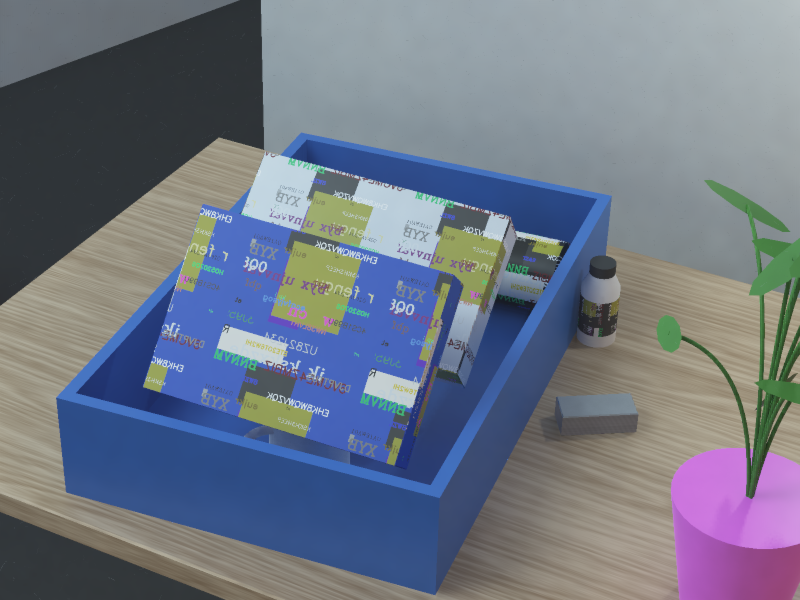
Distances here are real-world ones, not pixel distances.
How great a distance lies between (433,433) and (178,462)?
30.5 centimetres

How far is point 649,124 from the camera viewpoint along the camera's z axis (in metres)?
2.278

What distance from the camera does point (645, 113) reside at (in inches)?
89.46

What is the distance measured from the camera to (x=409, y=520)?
165.1cm

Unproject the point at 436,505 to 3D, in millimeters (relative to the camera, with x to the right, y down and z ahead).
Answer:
(34, 189, 1629)

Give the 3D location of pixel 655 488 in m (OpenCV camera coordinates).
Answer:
(0.264, 0.195, 1.830)

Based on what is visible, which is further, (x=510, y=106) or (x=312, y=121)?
(x=312, y=121)

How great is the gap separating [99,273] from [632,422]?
68.2 cm

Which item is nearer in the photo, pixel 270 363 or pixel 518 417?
pixel 270 363

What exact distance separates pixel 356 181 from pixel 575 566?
0.484 m

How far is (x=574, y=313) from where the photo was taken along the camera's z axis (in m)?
2.033

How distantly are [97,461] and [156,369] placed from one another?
0.368 feet

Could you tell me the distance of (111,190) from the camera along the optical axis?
3.929 meters

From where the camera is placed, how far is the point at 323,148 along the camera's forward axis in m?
2.191

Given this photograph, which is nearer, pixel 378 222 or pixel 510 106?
pixel 378 222

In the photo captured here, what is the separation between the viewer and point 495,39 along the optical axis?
91.45 inches

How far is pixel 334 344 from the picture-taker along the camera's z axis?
1712mm
